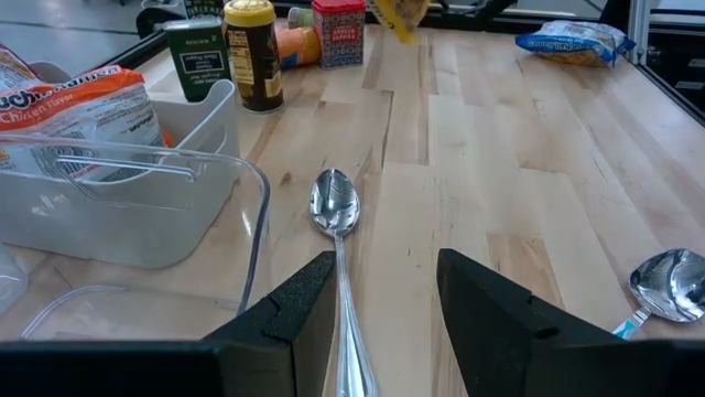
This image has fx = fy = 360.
> Figure out whether the metal spoon at pixel (335, 210) lies left or right of the hand. Tell me briefly.
Left.
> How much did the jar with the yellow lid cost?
Can't tell from the photo
> What's the along-axis gap between the gripper tips and the metal spoon at pixel (335, 210) (mm)? A rough figure will do. Tell me briefly.
The metal spoon at pixel (335, 210): 156 mm.
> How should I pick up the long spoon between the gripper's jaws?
Close the jaws gently around its narrow handle and lift it straight up.
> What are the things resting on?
A light wooden tabletop
